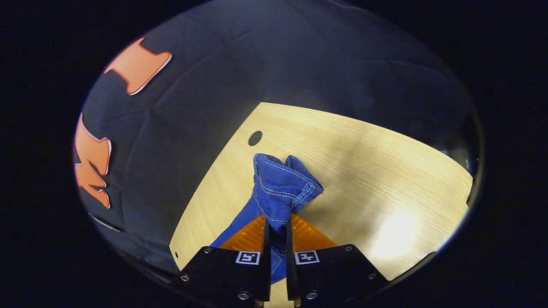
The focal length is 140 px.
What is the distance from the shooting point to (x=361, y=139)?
0.683 ft

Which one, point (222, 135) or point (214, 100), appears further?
point (222, 135)

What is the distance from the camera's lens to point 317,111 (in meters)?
0.312

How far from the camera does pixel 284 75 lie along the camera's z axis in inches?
17.62

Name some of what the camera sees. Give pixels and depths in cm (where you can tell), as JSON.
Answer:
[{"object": "wooden table", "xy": [376, 162], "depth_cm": 17.5}, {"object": "blue jeans", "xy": [280, 186]}]

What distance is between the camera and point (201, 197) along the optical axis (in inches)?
17.85

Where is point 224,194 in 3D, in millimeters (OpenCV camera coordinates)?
(-147, 120, 368)

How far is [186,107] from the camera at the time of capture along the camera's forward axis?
32.8cm

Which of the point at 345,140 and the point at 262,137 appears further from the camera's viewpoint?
the point at 262,137

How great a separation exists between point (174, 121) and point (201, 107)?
104mm

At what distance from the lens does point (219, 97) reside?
1.287 ft

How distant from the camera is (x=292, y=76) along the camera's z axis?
0.448 m

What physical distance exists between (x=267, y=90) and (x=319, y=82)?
0.723ft

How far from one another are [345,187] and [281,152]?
0.171 metres

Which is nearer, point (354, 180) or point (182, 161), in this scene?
point (354, 180)

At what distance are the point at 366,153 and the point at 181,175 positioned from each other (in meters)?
0.561

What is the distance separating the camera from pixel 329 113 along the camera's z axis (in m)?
0.286

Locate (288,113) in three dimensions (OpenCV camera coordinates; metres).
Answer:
(0.040, -0.149, 0.379)
